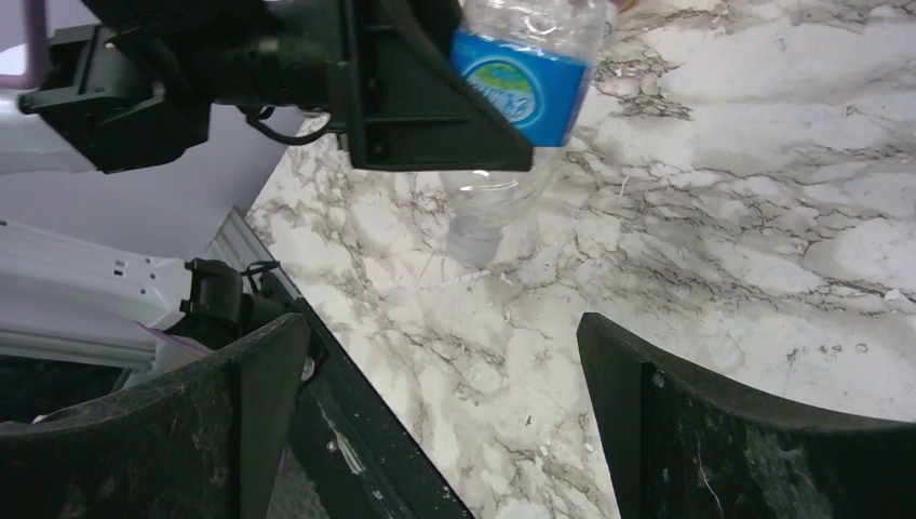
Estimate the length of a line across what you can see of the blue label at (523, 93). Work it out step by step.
Real size ≈ 5.6 cm
Edges: (463, 77), (579, 108)
Size in the image = √((579 − 463)² + (108 − 77)²) = 120 px
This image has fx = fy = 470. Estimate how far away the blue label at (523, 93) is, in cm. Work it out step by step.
Distance = focal length × real size ÷ size in the image = 470 × 5.6 ÷ 120 = 21.9 cm
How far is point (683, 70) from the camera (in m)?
0.405
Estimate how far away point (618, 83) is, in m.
0.439
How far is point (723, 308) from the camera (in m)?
0.334
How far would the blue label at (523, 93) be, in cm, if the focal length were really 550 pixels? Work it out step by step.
Distance = focal length × real size ÷ size in the image = 550 × 5.6 ÷ 120 = 25.7 cm
